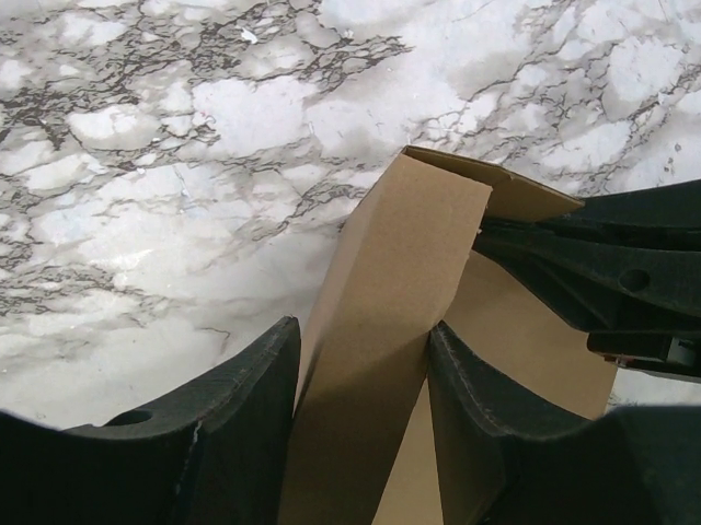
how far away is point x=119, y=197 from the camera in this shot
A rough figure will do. ~24 cm
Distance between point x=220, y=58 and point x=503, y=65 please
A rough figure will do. ~17 cm
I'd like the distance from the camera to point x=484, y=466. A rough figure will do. ~6 cm
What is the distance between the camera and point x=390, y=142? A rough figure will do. ~27 cm
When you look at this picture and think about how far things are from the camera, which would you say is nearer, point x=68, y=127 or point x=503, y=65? point x=68, y=127
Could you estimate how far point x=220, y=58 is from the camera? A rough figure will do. ~25 cm
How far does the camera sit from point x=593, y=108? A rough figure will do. ~30 cm
